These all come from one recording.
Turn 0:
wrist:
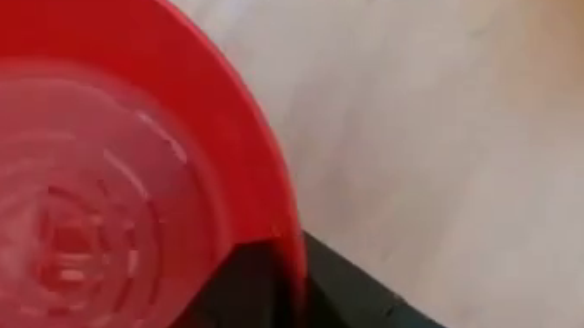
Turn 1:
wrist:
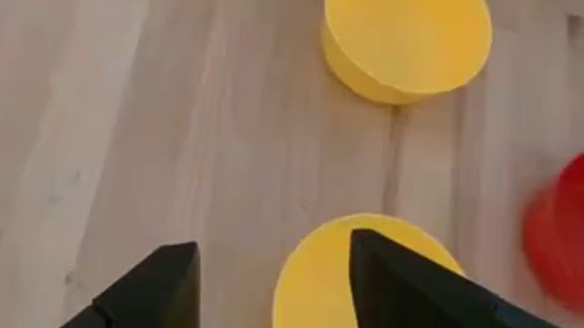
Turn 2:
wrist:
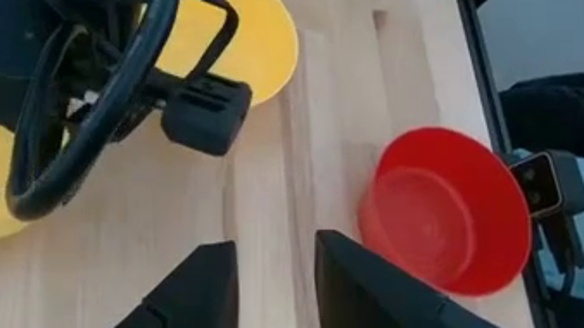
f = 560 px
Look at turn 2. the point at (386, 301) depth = 3 inches
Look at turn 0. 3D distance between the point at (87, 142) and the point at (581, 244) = 5 inches
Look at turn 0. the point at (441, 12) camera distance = 6 inches
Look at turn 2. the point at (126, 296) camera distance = 13 inches
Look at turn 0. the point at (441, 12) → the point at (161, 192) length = 3 inches
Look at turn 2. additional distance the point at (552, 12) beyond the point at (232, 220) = 63 inches
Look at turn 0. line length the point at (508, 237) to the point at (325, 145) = 2 inches
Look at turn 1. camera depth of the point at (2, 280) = 12 inches
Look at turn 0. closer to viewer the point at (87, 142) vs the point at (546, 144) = the point at (87, 142)
